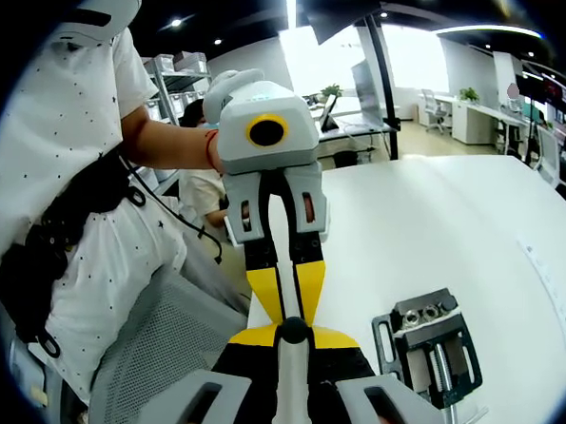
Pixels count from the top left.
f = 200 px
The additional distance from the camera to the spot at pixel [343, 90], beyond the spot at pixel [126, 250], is 299.3 cm.
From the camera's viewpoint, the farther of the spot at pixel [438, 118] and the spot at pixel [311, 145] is the spot at pixel [438, 118].
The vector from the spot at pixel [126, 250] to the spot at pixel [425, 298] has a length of 35.0 cm.
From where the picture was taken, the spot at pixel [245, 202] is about 15.8 cm away.
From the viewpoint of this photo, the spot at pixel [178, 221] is 28.6 cm away.
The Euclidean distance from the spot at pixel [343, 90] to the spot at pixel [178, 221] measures 388.7 cm.
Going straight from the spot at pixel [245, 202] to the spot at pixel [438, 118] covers 433.9 cm.
